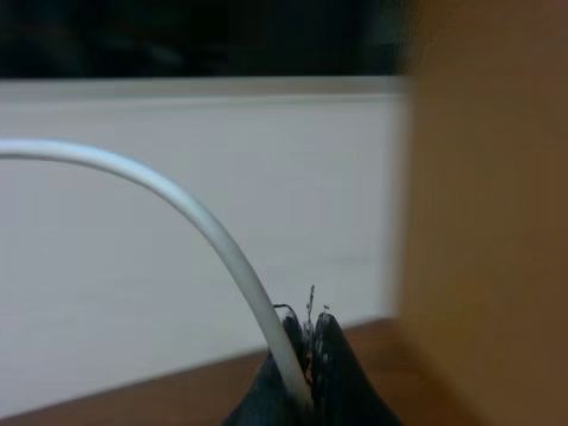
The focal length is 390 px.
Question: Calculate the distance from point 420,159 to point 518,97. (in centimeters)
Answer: 15.9

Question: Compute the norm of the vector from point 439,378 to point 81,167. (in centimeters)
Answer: 52.0

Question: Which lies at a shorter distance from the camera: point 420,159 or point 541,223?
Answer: point 541,223

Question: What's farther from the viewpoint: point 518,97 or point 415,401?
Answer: point 415,401

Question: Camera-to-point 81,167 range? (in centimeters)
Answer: 41.1

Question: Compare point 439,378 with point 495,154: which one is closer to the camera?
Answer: point 495,154

